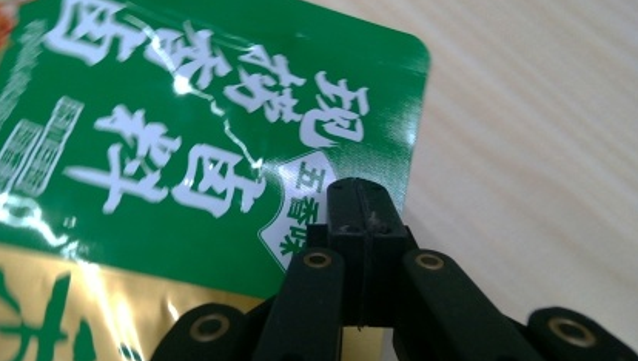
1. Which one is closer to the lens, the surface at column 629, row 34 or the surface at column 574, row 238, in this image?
The surface at column 574, row 238
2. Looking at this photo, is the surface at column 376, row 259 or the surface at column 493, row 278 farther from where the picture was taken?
The surface at column 493, row 278
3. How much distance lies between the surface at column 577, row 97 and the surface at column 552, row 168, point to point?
4.2 centimetres
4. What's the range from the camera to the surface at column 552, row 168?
15.6 centimetres
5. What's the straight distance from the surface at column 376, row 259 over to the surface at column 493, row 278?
9.2 centimetres
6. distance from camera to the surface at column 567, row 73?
16.9 centimetres
